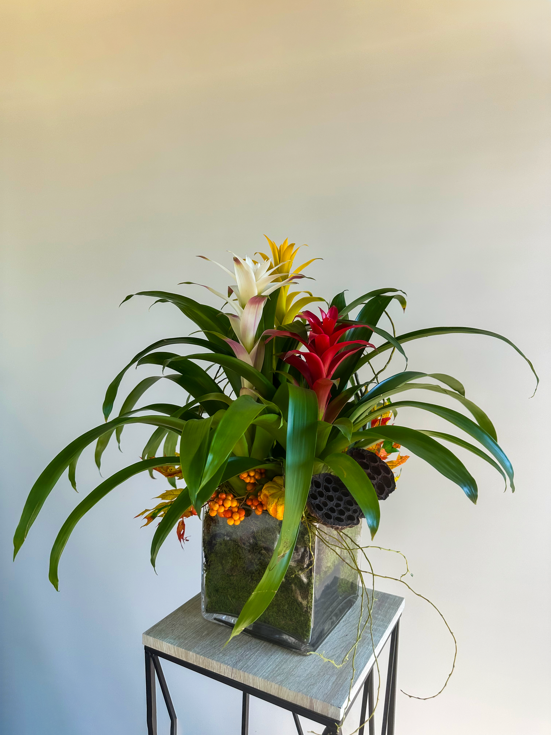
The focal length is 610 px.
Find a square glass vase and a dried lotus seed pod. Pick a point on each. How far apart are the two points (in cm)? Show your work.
Square glass vase: pixel (298, 588), depth ≈ 74.9 cm
Dried lotus seed pod: pixel (332, 502), depth ≈ 71.1 cm
Gap in the image plane ≈ 12.1 cm
Depth gap = 74.9 - 71.1 = 3.8 cm
Straight-line distance = √(gap in the image plane² + depth gap²) = √(12.1² + 3.8²) = 12.7 cm
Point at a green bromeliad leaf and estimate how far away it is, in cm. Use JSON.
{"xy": [291, 499], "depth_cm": 61.8}
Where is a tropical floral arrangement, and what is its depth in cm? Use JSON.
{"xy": [278, 415], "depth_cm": 73.0}
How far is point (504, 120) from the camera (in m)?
1.07
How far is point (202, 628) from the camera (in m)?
0.84
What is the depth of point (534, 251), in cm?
106.3
